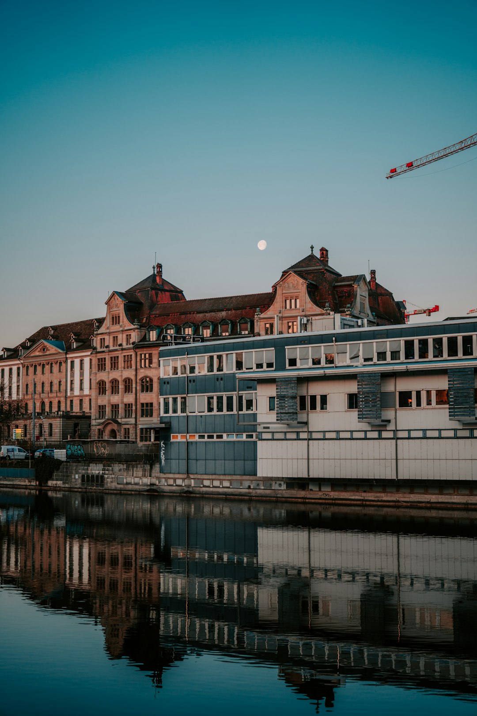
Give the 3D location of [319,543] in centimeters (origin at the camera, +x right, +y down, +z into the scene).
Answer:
(449, 1032, 4212)

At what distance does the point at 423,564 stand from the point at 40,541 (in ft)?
78.7

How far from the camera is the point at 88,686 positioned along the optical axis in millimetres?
19953

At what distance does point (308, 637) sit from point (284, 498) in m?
43.6

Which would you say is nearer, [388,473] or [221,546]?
[221,546]

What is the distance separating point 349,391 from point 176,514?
57.2 ft

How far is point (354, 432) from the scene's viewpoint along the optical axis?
62.8m

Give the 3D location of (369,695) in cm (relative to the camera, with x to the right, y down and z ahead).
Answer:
(334, 855, 1920)

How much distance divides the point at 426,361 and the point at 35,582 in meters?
36.0

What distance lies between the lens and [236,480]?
7088cm

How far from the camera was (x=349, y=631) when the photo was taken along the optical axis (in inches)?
952

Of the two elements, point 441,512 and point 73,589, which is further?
point 441,512

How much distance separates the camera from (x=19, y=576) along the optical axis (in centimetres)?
3538

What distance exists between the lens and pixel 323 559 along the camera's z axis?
37.1 metres

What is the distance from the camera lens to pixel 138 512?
61938 mm

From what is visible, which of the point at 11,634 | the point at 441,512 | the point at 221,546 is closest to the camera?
the point at 11,634

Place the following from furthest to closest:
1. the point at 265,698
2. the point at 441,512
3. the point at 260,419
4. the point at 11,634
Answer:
1. the point at 260,419
2. the point at 441,512
3. the point at 11,634
4. the point at 265,698

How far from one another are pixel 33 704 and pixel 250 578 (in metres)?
15.8

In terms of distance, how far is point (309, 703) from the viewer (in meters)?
18.8

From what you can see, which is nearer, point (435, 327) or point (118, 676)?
point (118, 676)

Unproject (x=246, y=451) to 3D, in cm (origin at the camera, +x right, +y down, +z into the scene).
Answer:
(76, 866, 7044)

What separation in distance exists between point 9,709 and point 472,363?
45.4 meters

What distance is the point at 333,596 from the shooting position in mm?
29250
